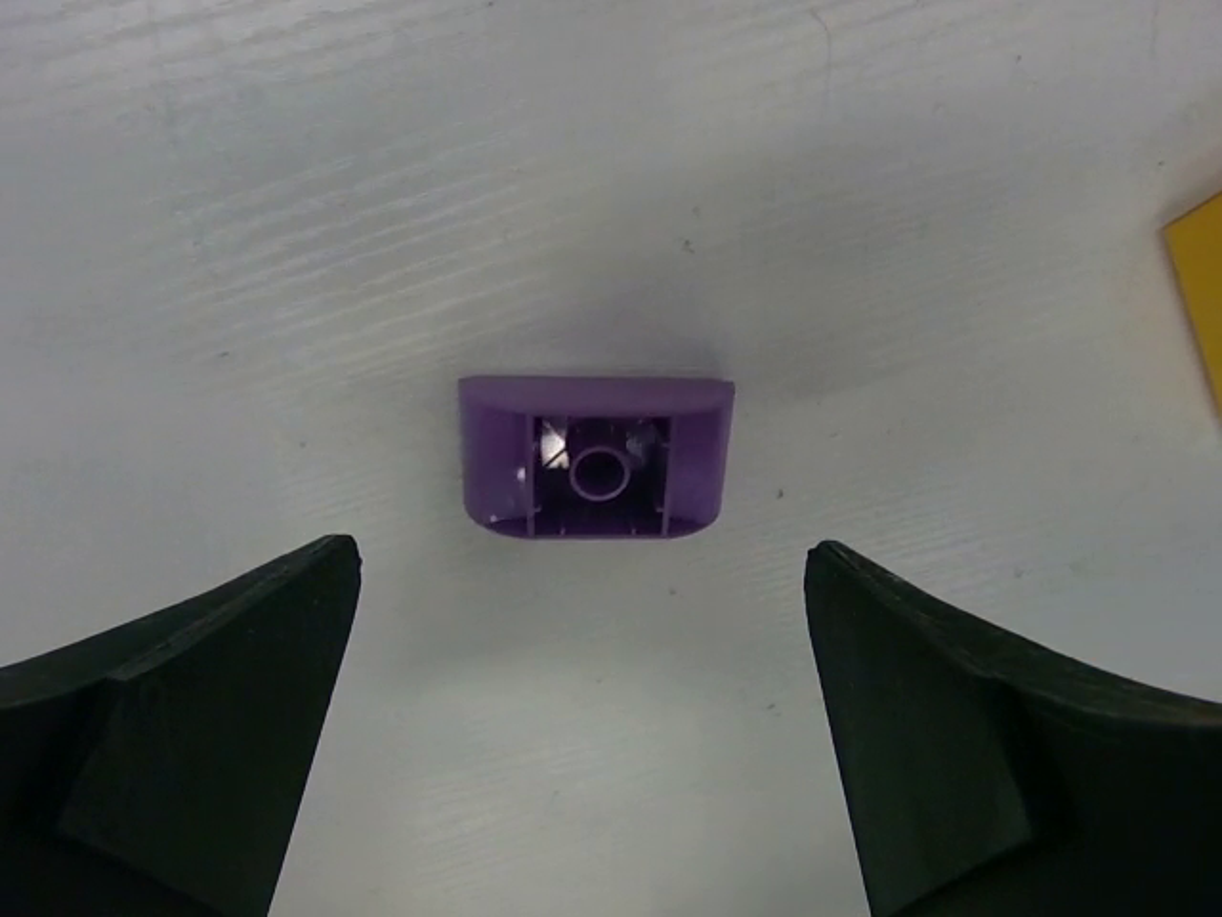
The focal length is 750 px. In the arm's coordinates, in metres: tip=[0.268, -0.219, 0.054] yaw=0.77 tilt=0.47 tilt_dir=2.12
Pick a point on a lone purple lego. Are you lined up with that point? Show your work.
Lone purple lego: at (594, 459)
Where the gripper would land: (570, 516)
Error right in the picture ≈ 0.005 m
Error up in the picture ≈ 0.013 m
Picture right, in the arm's axes = (cos(yaw), sin(yaw)) = (cos(0.77), sin(0.77)) = (0.718, 0.696)
Picture up, in the arm's axes = (-sin(yaw), cos(yaw)) = (-0.696, 0.718)
Move = error right × picture right + error up × picture up = 0.005 × (0.718, 0.696) + 0.013 × (-0.696, 0.718) = (-0.005, 0.013) m
Target = tip + move = (0.268, -0.219) + (-0.005, 0.013) = (0.263, -0.206) m
Distance to move = √((-0.005)² + 0.013²) = 0.014 m
Lined up (within 0.02 m)? 0.014 < 0.02, so yes
